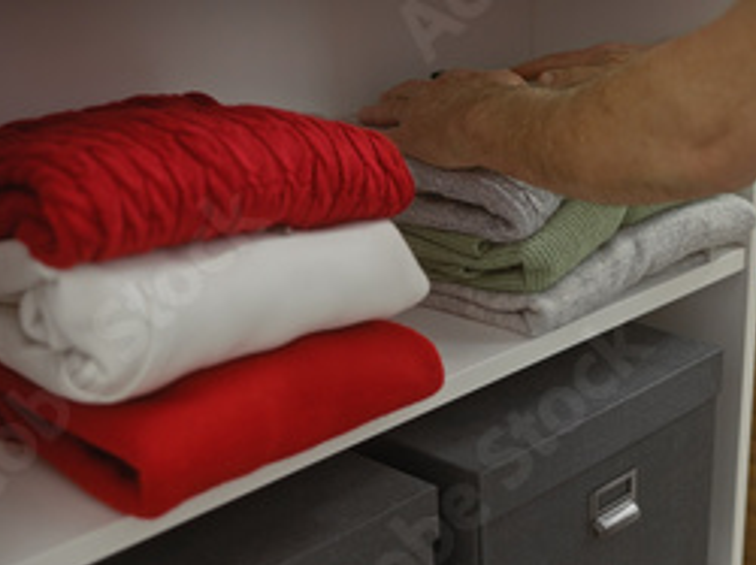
[request] How far is the gray fabric storage bin at x=551, y=545 away from the green folded cloth at x=527, y=252?
A: 0.22 m B: 0.46 m
[reply] A
[request] Along the viewing direction, how far away is the gray folded towel at x=606, y=267?
A: 1.62 m B: 2.80 m
[reply] A
[request] Quick check: how far is the white folded towel at x=176, y=306 from the gray folded towel at x=606, y=267?
A: 0.86 m B: 0.20 m C: 0.10 m D: 0.42 m
[reply] D
[request] Which is more close to camera, the white folded towel at x=176, y=306 or the gray fabric storage bin at x=551, y=545?
A: the gray fabric storage bin B: the white folded towel
[reply] B
[request] When you look at this photo, can you tell me which of the two, the point at x=213, y=554 or the point at x=573, y=545, is positioned farther away from the camera that took it?
A: the point at x=213, y=554 B: the point at x=573, y=545
[reply] B
[request] What is the Euclidean distance between the point at x=110, y=231 and the point at x=367, y=219?
A: 0.21 m B: 0.39 m
[reply] A
[request] Checking: how far is the point at x=573, y=545 from the point at x=213, y=554?
A: 0.32 m B: 0.16 m
[reply] A
[request] From the camera, how far is the green folded cloth at x=527, y=252?
A: 2.89 m B: 1.56 m
[reply] B
